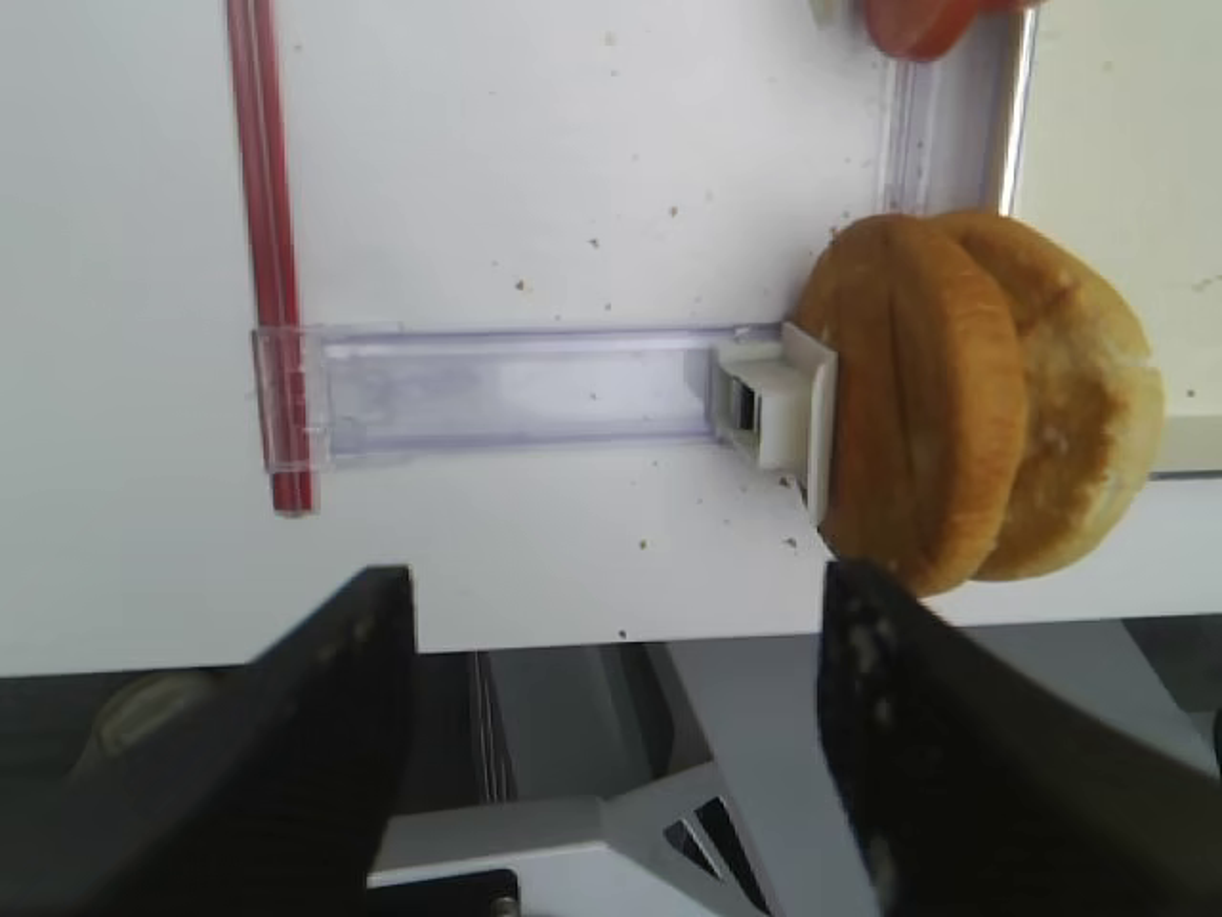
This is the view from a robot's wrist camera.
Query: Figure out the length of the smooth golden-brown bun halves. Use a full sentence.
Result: The longest measurement of the smooth golden-brown bun halves is around 3.2in.
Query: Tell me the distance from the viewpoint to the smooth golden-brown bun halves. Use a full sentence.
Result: The distance between the lens and the smooth golden-brown bun halves is 7.0in.
